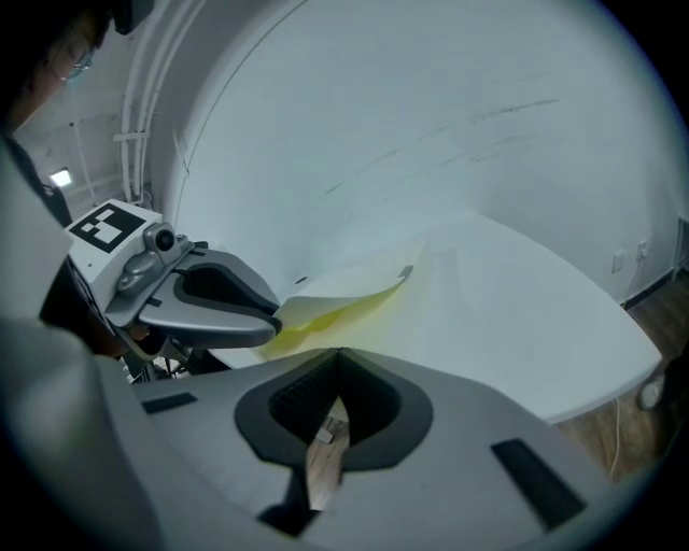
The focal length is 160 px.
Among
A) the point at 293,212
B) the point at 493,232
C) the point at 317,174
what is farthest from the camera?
the point at 293,212

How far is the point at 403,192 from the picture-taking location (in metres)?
0.521

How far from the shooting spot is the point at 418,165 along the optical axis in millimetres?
460

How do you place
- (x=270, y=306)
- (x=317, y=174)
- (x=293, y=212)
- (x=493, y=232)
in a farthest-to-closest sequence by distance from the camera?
(x=293, y=212) > (x=317, y=174) > (x=493, y=232) > (x=270, y=306)

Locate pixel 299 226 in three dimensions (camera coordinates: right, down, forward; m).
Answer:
(-0.223, -0.228, 0.775)

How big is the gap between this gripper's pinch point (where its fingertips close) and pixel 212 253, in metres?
0.143

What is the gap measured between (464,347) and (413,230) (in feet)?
1.666

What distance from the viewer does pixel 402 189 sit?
1.702ft

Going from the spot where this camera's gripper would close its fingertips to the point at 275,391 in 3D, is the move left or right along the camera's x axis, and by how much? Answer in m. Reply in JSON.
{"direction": "left", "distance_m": 0.022}

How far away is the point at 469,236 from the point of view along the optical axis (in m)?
0.340

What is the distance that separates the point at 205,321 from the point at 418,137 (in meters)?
0.669

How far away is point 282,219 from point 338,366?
843 mm

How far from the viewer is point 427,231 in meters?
0.517

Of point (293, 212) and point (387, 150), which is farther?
point (293, 212)

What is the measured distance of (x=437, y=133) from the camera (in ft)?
1.265

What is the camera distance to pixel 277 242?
89.1 cm

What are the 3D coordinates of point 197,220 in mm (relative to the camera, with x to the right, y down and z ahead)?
(-1477, -526, 1259)

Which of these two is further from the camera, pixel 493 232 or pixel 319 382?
pixel 493 232

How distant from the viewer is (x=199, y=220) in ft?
4.058

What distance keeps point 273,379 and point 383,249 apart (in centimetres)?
61.9

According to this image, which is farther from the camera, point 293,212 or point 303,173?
point 293,212

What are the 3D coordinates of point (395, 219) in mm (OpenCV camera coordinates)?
(189, -199, 574)

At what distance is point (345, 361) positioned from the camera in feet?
0.319

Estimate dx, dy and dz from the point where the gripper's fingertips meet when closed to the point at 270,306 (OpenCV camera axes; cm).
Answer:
(-5.0, -2.7, 1.1)

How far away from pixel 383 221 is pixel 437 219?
197 millimetres

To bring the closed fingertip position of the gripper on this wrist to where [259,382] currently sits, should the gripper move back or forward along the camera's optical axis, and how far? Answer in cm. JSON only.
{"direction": "back", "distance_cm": 4.9}

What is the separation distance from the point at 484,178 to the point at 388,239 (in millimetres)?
408
